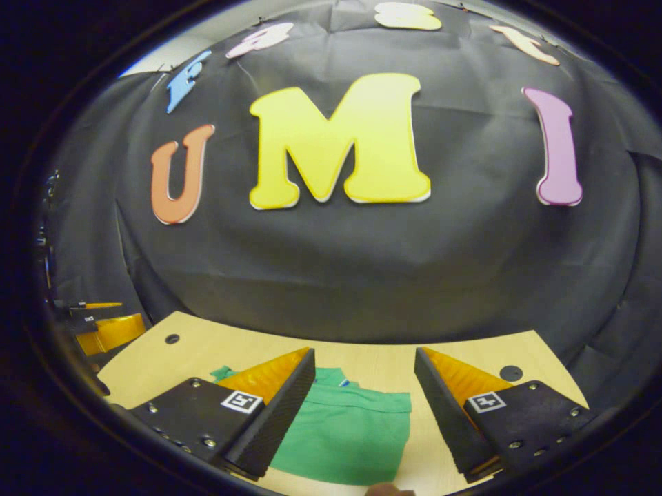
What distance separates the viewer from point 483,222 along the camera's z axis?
1.074 ft

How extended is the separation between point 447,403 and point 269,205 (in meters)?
0.45

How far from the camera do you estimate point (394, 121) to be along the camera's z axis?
337 mm

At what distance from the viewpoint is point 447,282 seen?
0.38 m

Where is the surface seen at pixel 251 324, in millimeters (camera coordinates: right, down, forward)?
(-221, 229, 534)

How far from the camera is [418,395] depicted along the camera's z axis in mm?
284

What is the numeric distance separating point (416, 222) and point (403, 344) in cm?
32.1

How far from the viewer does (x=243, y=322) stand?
1.767ft

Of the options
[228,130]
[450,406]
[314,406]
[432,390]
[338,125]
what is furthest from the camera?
[228,130]

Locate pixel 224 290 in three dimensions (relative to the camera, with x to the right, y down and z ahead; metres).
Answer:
(-0.280, 0.120, 0.515)

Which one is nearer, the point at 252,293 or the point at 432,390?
the point at 432,390

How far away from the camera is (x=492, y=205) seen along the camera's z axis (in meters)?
0.32

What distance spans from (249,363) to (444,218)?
0.53 m

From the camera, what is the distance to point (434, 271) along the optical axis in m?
0.38

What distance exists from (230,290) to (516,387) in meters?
0.57

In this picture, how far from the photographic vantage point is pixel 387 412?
0.26 m

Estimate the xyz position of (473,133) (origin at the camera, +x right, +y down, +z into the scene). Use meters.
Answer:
(0.257, -0.252, 0.298)

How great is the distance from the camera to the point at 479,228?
333mm

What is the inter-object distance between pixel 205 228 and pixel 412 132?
517 millimetres

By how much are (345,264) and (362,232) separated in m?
0.08

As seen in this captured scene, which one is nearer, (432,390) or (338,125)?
(432,390)

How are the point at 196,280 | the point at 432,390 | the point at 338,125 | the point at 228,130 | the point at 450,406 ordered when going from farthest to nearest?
the point at 196,280
the point at 228,130
the point at 338,125
the point at 432,390
the point at 450,406

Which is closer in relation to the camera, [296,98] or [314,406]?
[314,406]
